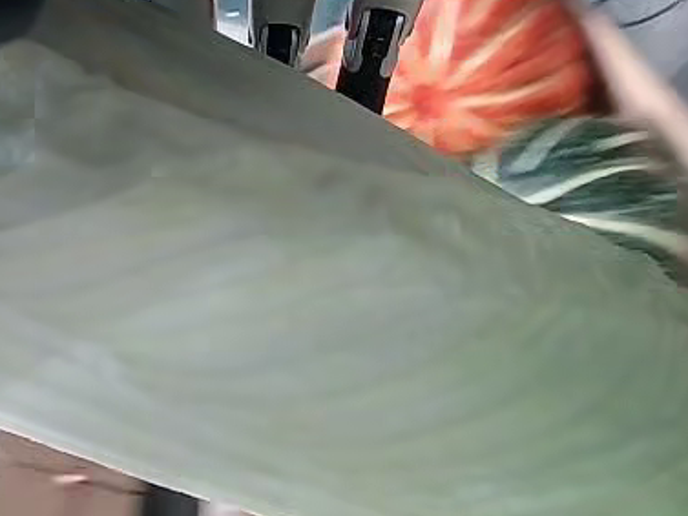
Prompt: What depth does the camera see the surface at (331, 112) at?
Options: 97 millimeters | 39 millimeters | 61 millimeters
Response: 97 millimeters

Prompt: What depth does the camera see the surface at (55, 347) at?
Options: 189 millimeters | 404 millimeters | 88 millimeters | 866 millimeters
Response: 88 millimeters

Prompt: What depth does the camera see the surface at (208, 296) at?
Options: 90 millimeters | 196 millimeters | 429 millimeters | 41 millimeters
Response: 90 millimeters

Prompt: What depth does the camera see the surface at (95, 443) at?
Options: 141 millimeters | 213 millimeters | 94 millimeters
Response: 94 millimeters

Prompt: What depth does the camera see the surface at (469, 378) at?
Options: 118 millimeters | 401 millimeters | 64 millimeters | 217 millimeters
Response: 118 millimeters

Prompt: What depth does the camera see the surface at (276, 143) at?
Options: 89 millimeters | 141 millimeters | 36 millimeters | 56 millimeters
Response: 89 millimeters

